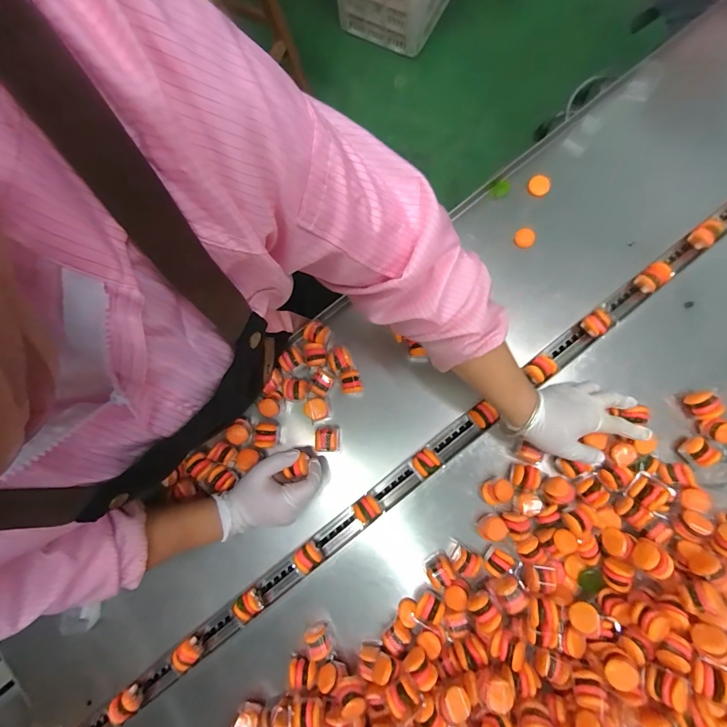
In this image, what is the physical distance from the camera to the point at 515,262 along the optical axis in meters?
0.541

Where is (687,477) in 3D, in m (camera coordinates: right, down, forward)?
(0.390, 0.137, 0.452)

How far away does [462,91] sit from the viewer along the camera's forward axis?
148.7cm

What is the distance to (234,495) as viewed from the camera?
0.459m

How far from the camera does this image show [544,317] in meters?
0.514

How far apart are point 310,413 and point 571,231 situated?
44.4cm

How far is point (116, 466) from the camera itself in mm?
279

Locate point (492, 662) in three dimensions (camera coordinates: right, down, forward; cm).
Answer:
(15.0, 34.5, 43.4)

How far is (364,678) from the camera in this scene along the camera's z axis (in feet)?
1.487

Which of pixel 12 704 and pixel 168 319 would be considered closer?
pixel 168 319

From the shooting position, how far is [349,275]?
1.093 feet

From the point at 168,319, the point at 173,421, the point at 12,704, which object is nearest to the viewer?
the point at 168,319

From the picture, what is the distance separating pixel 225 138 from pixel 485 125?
1.648 metres

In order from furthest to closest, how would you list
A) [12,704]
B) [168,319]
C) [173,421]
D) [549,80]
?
[549,80], [12,704], [173,421], [168,319]

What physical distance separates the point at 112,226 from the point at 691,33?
110.0 cm

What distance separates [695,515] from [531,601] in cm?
21.6

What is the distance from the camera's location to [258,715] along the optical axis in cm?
46.1

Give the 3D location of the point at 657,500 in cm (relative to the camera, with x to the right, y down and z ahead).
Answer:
(34.5, 16.1, 44.1)

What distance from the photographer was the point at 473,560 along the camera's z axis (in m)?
0.459

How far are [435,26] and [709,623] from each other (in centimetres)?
186.7

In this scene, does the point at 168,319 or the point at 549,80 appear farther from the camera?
the point at 549,80

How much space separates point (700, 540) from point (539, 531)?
0.174 meters
